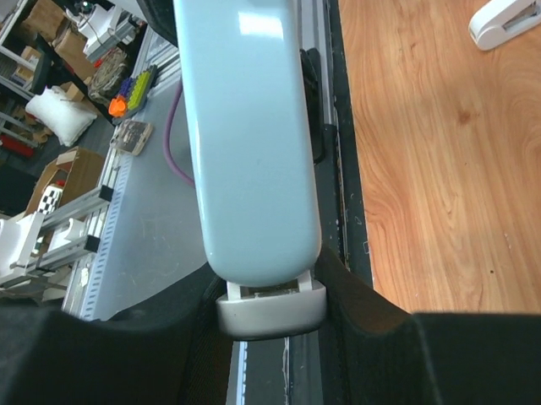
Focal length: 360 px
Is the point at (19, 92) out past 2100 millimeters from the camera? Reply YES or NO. YES
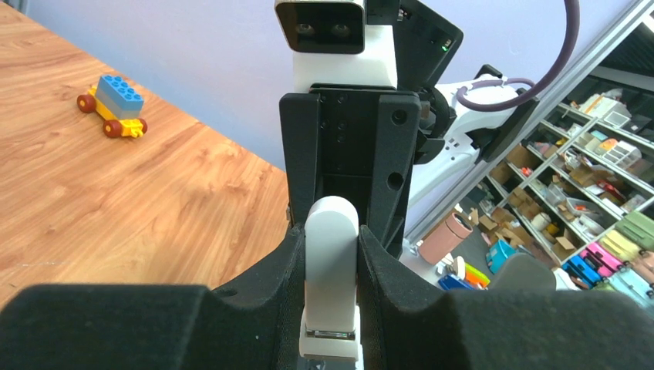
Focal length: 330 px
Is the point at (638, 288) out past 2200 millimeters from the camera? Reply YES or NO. YES
